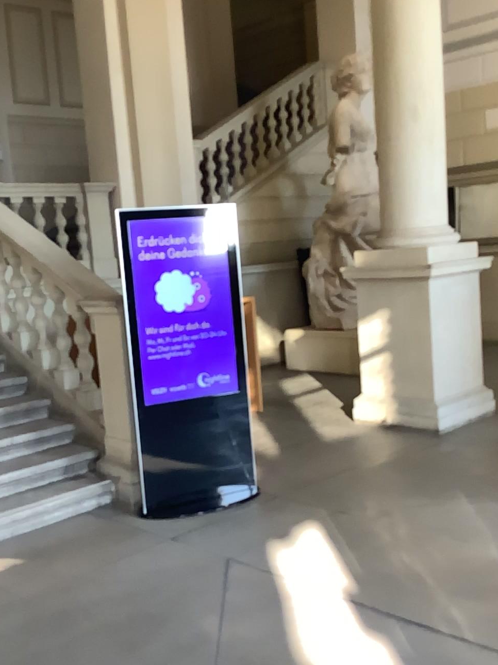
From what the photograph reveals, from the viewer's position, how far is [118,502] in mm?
4952

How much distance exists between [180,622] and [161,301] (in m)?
2.06

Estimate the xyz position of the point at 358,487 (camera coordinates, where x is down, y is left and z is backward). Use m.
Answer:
(0.95, -0.67, -4.94)

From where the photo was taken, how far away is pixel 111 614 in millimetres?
3488

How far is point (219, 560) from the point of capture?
4.00 m

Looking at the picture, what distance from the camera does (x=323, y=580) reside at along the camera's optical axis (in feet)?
12.1

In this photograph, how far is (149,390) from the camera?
485cm

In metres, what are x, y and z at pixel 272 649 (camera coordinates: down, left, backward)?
(1.21, -0.09, -3.08)

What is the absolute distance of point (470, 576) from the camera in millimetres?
3595

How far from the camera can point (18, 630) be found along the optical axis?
3411 millimetres

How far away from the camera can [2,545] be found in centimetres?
441

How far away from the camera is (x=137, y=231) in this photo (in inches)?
192

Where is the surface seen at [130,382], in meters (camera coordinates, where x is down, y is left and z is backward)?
(0.30, 0.72, -4.90)
